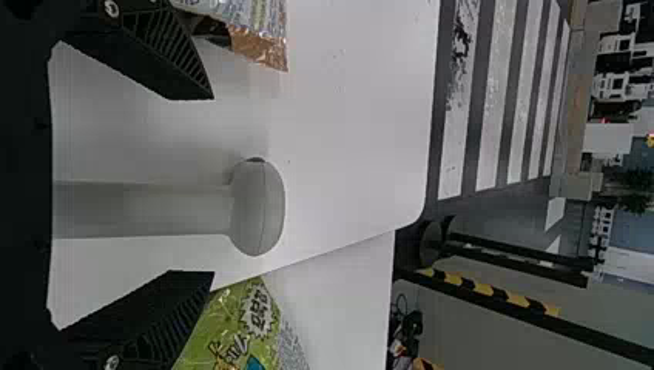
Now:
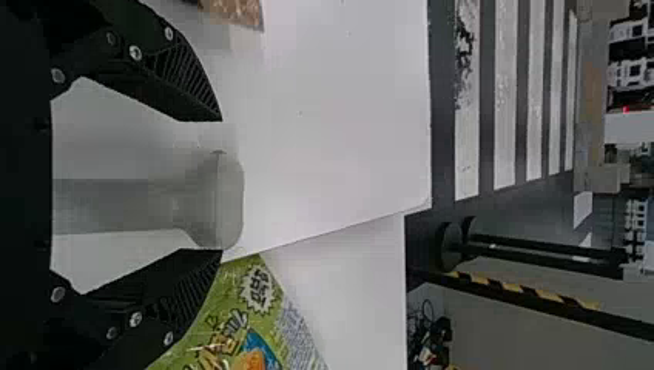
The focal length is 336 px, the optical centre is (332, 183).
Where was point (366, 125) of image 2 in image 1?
[370, 147]
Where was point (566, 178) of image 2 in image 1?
[543, 183]
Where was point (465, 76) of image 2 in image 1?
[458, 77]
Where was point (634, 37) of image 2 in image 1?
[621, 51]
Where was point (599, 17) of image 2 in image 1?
[590, 29]
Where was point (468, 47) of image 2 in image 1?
[464, 48]
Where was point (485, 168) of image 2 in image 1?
[469, 170]
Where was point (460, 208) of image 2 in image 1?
[442, 208]
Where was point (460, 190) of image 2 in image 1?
[443, 190]
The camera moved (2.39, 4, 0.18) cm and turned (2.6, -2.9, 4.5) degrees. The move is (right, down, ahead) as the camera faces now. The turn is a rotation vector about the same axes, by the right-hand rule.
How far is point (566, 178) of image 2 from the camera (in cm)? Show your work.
Match in image 1: (543, 183)
Lens distortion: small
Corrected for the turn = (543, 183) rotated by (-2.6, 2.9, -4.5) degrees = (567, 181)
Disparity in y = 181 - 178 = 3 px, too small to triangulate
Estimated depth ≈ 488.1 cm
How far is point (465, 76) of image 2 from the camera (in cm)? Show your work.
Match in image 1: (458, 77)
Lens distortion: small
Corrected for the turn = (458, 77) rotated by (-2.6, 2.9, -4.5) degrees = (468, 81)
Disparity in y = 81 - 76 = 5 px, too small to triangulate
Estimated depth ≈ 231.7 cm
